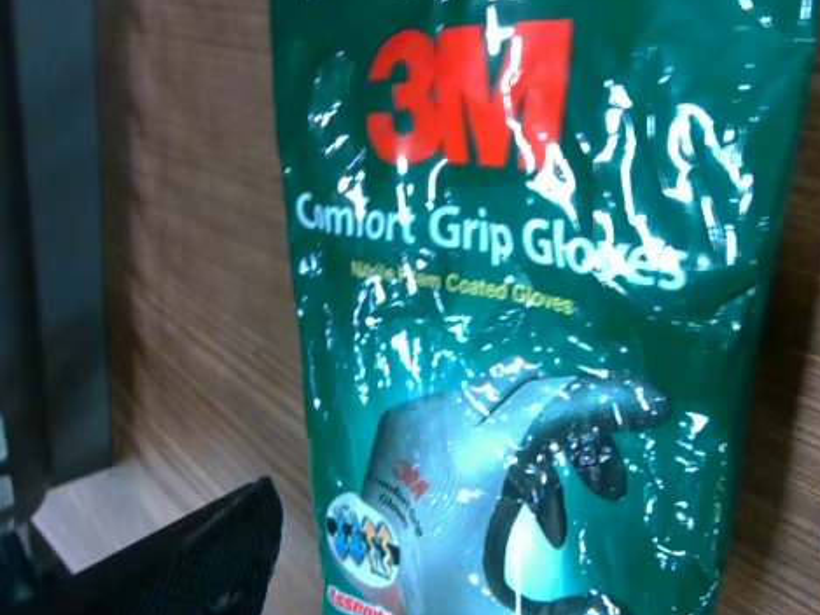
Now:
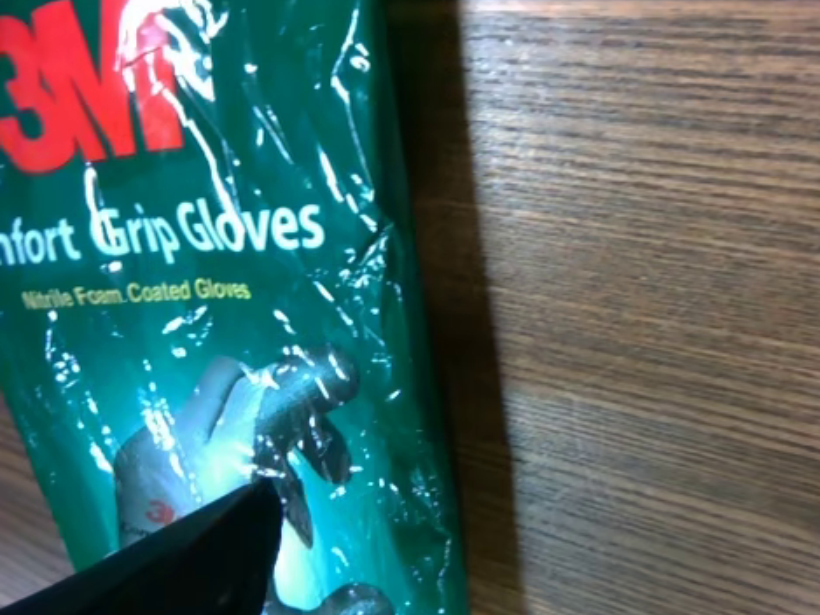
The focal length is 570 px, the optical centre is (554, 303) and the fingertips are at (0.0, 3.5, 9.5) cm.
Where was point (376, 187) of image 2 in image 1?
[759, 252]
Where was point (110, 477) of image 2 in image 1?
[373, 430]
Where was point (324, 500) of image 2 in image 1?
[583, 509]
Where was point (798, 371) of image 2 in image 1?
out of view
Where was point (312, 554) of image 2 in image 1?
[557, 554]
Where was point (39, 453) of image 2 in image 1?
[315, 393]
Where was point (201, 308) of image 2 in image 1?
[513, 310]
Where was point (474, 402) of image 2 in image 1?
[753, 455]
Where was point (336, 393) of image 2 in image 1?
[631, 419]
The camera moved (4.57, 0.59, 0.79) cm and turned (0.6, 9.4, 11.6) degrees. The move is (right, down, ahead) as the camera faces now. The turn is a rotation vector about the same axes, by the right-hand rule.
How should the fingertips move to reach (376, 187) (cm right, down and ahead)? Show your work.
In image 1: (759, 252)
Lens distortion: small
Without the rotation = (759, 252) rotated by (-0.6, -9.4, -11.6) degrees = (646, 231)
Parallax in x = 646 - 376 = 270 px
Pixels from centre = 646 - 554 = 92 px
Depth = (focal length × move right - pixels from centre × move ahead) / parallax = (570 × 4.57 - 92 × 0.79) / 270 = (2604.9 - 72.68) / 270 = 2532.22 / 270 = 9.4 cm
Right of the camera = (x - centre x) × depth / focal length = (376 - 554) × 9.4 / 570 = -2.9 cm
Down from the camera = (y - centre y) × depth / focal length = (187 - 303) × 9.4 / 570 = -1.9 cm
From the fingertips = (right, down, depth) - fingertips = (-2.9, -1.9, 9.4) - (0.0, 3.5, 9.5) = (-2.9, -5.4, -0.1) cm
Would closing now pinch that exact spot? no
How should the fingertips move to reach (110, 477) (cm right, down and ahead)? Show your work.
In image 1: (373, 430)
Lens distortion: small
Without the rotation = (373, 430) rotated by (-0.6, -9.4, -11.6) degrees = (296, 491)
Parallax in x = 296 - 110 = 186 px
Pixels from centre = 296 - 554 = -258 px
Depth = (focal length × move right - pixels from centre × move ahead) / parallax = (570 × 4.57 - (-258) × 0.79) / 186 = (2604.9 - (-203.82)) / 186 = 2808.72 / 186 = 15.1 cm
Right of the camera ≈ -11.9 cm
Down from the camera ≈ 4.7 cm
From the fingertips = (right, down, depth) - fingertips = (-11.9, 4.7, 15.1) - (0.0, 3.5, 9.5) = (-11.9, 1.2, 5.6) cm
Would closing now pinch that exact spot? no
